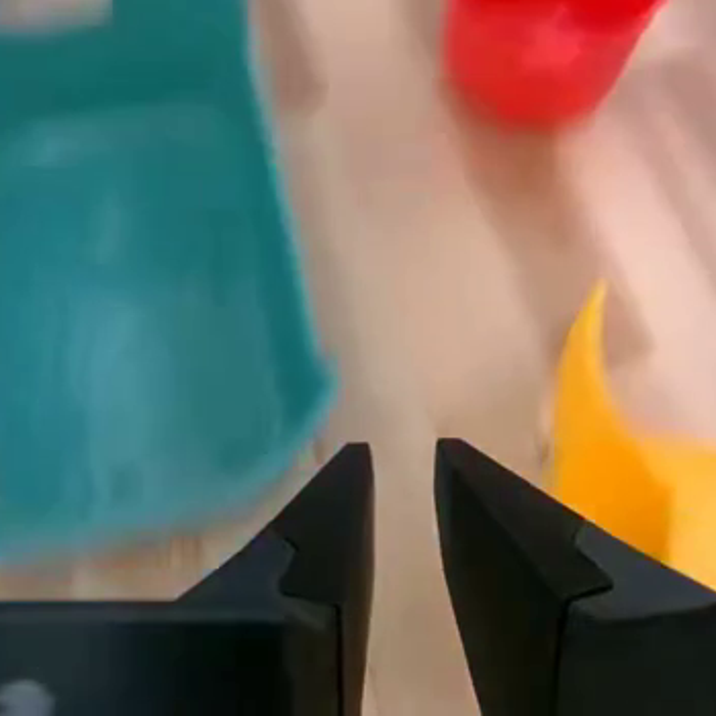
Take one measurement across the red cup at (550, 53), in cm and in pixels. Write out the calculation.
Physical span ≈ 7.3 cm
Opposite edges: (446, 53), (629, 53)
Span in the image = 629 - 446 = 183 px
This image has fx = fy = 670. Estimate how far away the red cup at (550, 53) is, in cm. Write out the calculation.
Distance = focal length · physical span / span in the image = 670 · 7.3 / 183 = 26.7 cm
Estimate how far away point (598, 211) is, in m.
0.270
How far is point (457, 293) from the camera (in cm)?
25.6
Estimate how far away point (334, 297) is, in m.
0.256
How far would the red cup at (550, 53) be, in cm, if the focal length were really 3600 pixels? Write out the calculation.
Distance = focal length · physical span / span in the image = 3600 · 7.3 / 183 = 143.6 cm
